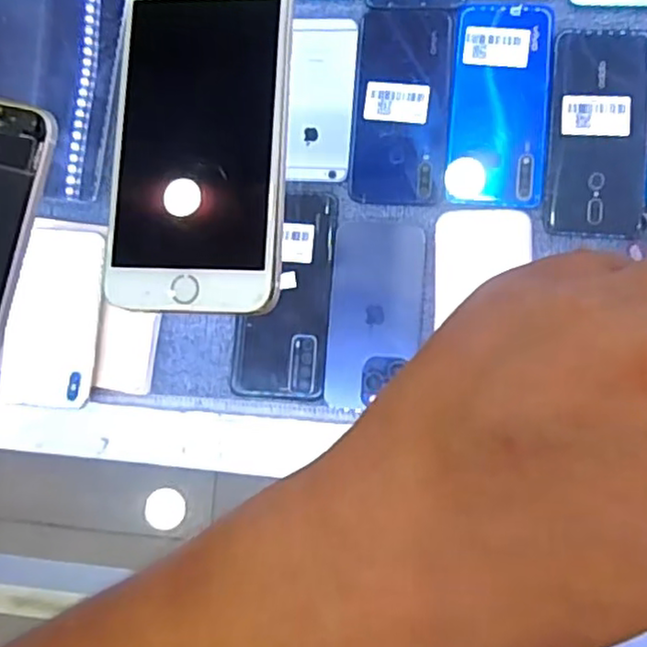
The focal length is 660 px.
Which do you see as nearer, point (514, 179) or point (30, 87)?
point (514, 179)

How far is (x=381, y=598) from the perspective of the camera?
0.505 feet

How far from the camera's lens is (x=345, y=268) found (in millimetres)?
527

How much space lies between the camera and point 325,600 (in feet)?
0.510

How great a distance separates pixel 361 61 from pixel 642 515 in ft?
1.509

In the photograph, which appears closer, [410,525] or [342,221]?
[410,525]

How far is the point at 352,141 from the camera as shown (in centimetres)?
52.2

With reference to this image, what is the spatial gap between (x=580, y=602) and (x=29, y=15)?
0.635 meters

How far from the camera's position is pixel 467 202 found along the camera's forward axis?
500 mm

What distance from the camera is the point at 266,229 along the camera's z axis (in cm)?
24.5

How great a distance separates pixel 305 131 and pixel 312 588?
16.88 inches

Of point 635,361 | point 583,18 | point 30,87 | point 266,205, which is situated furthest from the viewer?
point 30,87

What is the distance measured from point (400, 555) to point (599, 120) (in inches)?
16.60

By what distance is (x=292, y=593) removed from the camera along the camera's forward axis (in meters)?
0.158

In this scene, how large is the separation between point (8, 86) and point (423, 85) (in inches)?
13.54

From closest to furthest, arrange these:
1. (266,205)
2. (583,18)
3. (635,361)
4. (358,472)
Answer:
(635,361), (358,472), (266,205), (583,18)

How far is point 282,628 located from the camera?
0.517 feet

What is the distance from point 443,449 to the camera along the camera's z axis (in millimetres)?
157

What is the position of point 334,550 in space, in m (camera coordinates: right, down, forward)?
(0.003, 0.052, 0.158)

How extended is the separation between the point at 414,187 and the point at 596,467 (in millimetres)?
396

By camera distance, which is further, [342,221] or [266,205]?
[342,221]

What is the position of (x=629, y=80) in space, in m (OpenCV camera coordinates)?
(0.231, -0.184, 0.466)

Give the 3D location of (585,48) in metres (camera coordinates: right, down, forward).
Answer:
(0.202, -0.212, 0.476)
